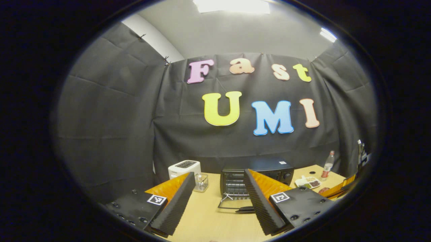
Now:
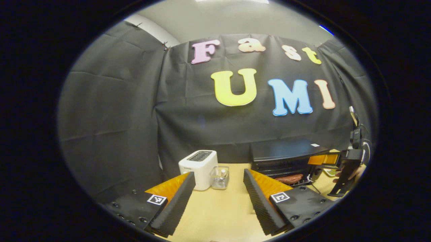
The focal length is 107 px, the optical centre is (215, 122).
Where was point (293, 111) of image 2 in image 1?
[273, 131]
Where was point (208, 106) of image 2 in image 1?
[197, 123]
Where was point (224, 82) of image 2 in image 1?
[212, 104]
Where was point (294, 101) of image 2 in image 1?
[275, 121]
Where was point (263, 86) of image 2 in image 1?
[247, 108]
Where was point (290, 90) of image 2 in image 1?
[272, 111]
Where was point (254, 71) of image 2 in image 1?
[240, 94]
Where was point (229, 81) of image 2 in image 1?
[217, 103]
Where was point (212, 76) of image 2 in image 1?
[203, 97]
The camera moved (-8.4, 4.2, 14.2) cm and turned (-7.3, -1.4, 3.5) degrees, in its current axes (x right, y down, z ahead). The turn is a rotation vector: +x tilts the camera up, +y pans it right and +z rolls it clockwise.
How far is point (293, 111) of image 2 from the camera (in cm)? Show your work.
In image 1: (273, 131)
Lens distortion: too large to triangulate
Depth by eye ≈ 66.0 cm
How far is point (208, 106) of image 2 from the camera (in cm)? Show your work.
In image 1: (197, 123)
Lens distortion: small
Without the rotation = (197, 123) rotated by (7.3, 1.4, -3.5) degrees = (199, 110)
Parallax in x = 199 − 208 = -9 px, too small to triangulate
Depth by eye ≈ 79.7 cm
